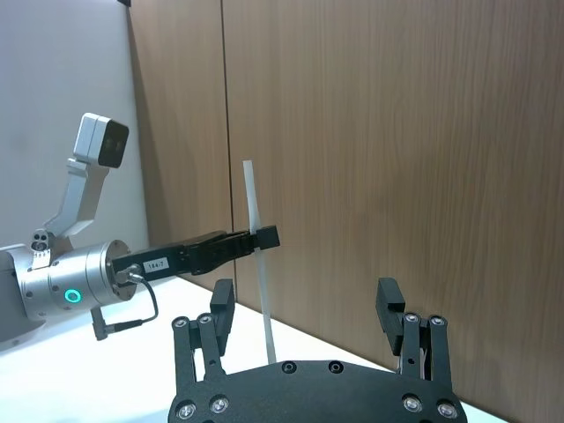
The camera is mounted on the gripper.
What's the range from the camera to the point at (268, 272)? 0.655 metres, roughly.
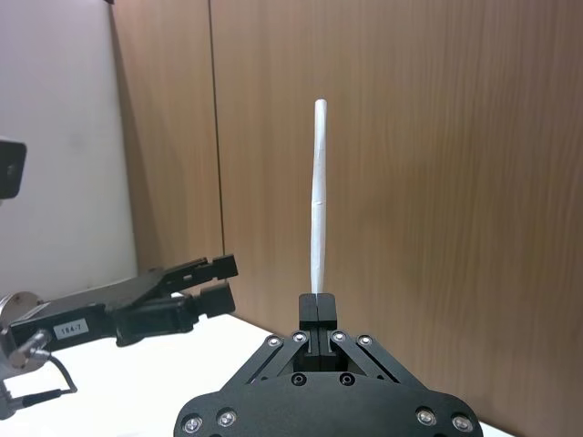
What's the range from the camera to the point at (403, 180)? 0.446 metres, roughly.
